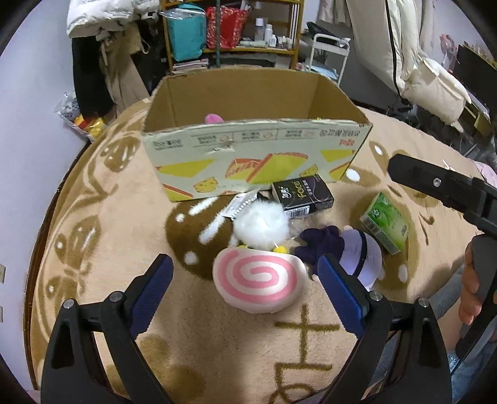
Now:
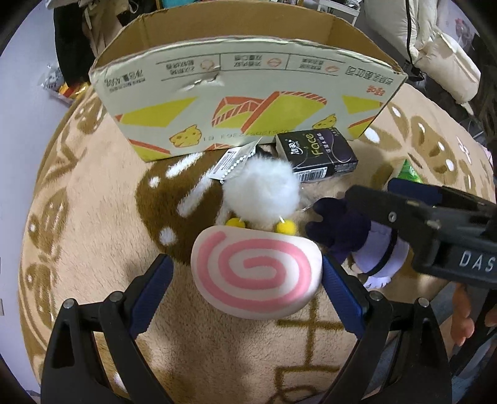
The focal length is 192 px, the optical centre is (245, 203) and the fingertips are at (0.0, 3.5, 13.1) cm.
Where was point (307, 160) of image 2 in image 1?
[294, 201]
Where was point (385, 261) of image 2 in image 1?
[358, 273]
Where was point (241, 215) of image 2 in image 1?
[246, 243]
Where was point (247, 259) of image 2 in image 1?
[253, 268]
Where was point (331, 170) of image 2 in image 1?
[313, 208]
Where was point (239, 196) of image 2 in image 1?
[245, 229]
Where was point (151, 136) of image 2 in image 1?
[180, 183]
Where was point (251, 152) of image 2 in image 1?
[253, 197]
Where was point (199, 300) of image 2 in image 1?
[214, 306]
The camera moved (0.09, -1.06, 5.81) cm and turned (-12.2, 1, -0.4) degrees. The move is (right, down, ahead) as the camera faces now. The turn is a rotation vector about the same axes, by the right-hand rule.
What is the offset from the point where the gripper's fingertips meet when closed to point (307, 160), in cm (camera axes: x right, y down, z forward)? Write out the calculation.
In image 1: (294, 201)
Lens distortion: too large to triangulate
Estimated depth ≈ 14.4 cm
Right of the camera ≈ 4.9 cm
Down from the camera ≈ -3.4 cm
From the fingertips = (right, down, depth) − fingertips = (4.9, -3.4, 14.4) − (0.0, 3.5, 13.1) = (4.9, -6.9, 1.3) cm
Between the fingers? no
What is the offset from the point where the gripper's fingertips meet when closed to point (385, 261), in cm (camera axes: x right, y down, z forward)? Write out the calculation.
In image 1: (358, 273)
Lens distortion: too large to triangulate
Estimated depth ≈ 11.7 cm
Right of the camera ≈ 11.0 cm
Down from the camera ≈ 4.6 cm
From the fingertips = (right, down, depth) − fingertips = (11.0, 4.6, 11.7) − (0.0, 3.5, 13.1) = (11.0, 1.1, -1.4) cm
Between the fingers? no
